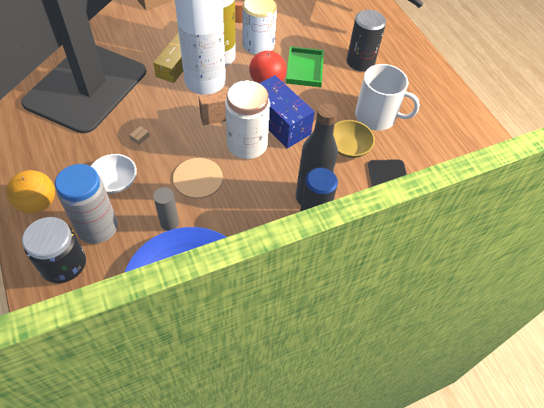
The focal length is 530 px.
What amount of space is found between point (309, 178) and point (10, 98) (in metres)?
0.66

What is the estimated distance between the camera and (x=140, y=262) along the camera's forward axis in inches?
34.59

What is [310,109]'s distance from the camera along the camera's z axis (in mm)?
1018

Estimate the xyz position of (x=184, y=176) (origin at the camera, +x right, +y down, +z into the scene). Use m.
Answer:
(-0.165, -0.053, 0.998)

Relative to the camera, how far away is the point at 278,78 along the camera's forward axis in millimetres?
1061

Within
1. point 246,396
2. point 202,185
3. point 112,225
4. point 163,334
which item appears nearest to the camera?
point 163,334

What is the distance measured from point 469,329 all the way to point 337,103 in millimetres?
531

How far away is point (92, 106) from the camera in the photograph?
1.07 m

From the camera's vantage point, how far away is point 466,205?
42.6 centimetres

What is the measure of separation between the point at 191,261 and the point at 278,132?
73.2cm

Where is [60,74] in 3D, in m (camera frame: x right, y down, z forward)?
(-0.442, -0.270, 1.119)

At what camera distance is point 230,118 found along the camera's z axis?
950 millimetres

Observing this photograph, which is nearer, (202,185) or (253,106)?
(253,106)

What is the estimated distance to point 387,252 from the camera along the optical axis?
17.27 inches

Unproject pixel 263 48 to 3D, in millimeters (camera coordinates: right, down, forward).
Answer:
(-19, -348, 1181)

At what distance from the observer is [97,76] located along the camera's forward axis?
3.557 feet

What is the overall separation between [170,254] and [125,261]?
0.246 feet

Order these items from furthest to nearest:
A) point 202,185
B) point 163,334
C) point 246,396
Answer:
point 202,185 → point 246,396 → point 163,334

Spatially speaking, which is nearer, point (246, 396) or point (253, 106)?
point (246, 396)

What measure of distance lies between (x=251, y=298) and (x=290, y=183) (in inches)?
24.51

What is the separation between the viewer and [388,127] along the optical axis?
1091mm

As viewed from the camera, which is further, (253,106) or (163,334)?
(253,106)

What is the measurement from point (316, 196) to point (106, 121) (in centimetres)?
48.6
